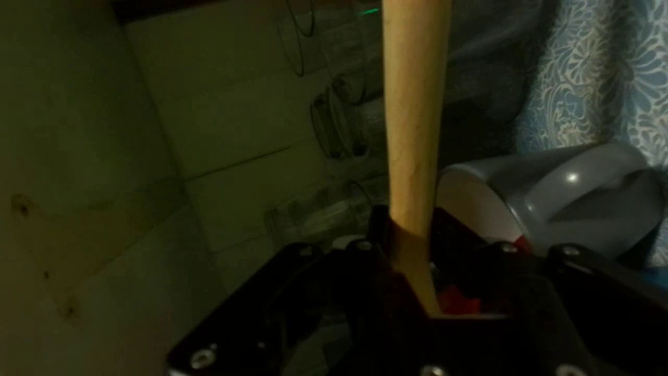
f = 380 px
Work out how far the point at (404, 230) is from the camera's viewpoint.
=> 15.4 centimeters.
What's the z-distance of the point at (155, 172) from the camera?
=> 30.4 centimeters.
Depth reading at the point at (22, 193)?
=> 13.0 centimeters.
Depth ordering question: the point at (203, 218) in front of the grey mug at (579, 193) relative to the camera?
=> No.
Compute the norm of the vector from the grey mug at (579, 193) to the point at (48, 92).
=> 24.1 centimeters.
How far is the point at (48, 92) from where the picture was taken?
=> 17.5 centimeters.
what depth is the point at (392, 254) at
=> 16.0 centimeters.
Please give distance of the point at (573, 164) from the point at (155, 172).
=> 28.3 centimeters.
